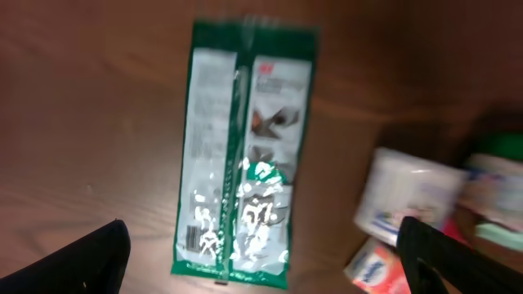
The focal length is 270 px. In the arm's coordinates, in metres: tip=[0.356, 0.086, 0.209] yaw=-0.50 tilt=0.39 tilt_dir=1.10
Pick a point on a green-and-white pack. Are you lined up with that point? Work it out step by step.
Green-and-white pack: at (498, 163)
Where the gripper would land: (261, 171)
Offset right in the picture ≈ 0.228 m
Offset up in the picture ≈ 0.014 m
Picture right, in the arm's axes = (cos(yaw), sin(yaw)) = (cos(-0.50), sin(-0.50)) = (0.878, -0.479)
Picture up, in the arm's axes = (-sin(yaw), cos(yaw)) = (0.479, 0.878)
Move = offset right * picture right + offset up * picture up = 0.228 * (0.878, -0.479) + 0.014 * (0.479, 0.878) = (0.207, -0.097) m
Goal = tip + move = (0.356, 0.086) + (0.207, -0.097) = (0.563, -0.011) m
Distance to move = sqrt(0.207^2 + (-0.097)^2) = 0.229 m
Lined up (within 0.02 m)? 0.229 >= 0.02, so no
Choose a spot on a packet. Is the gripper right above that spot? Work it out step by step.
Packet: at (241, 155)
Where the gripper would land: (261, 171)
Offset right in the picture ≈ -0.022 m
Offset up in the picture ≈ 0.018 m
Picture right, in the arm's axes = (cos(yaw), sin(yaw)) = (cos(-0.50), sin(-0.50)) = (0.878, -0.479)
Picture up, in the arm's axes = (-sin(yaw), cos(yaw)) = (0.479, 0.878)
Move = offset right * picture right + offset up * picture up = -0.022 * (0.878, -0.479) + 0.018 * (0.479, 0.878) = (-0.011, 0.026) m
Goal = tip + move = (0.356, 0.086) + (-0.011, 0.026) = (0.345, 0.112) m
Distance to move = sqrt((-0.011)^2 + 0.026^2) = 0.028 m
Lined up (within 0.02 m)? 0.028 >= 0.02, so no
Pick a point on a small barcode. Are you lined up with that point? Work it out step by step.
Small barcode: at (194, 237)
Where the gripper would land: (261, 171)
Offset right in the picture ≈ -0.079 m
Offset up in the picture ≈ -0.081 m
Picture right, in the arm's axes = (cos(yaw), sin(yaw)) = (cos(-0.50), sin(-0.50)) = (0.878, -0.479)
Picture up, in the arm's axes = (-sin(yaw), cos(yaw)) = (0.479, 0.878)
Move = offset right * picture right + offset up * picture up = -0.079 * (0.878, -0.479) + (-0.081) * (0.479, 0.878) = (-0.108, -0.033) m
Goal = tip + move = (0.356, 0.086) + (-0.108, -0.033) = (0.248, 0.053) m
Distance to move = sqrt((-0.108)^2 + (-0.033)^2) = 0.113 m
Lined up (within 0.02 m)? 0.113 >= 0.02, so no
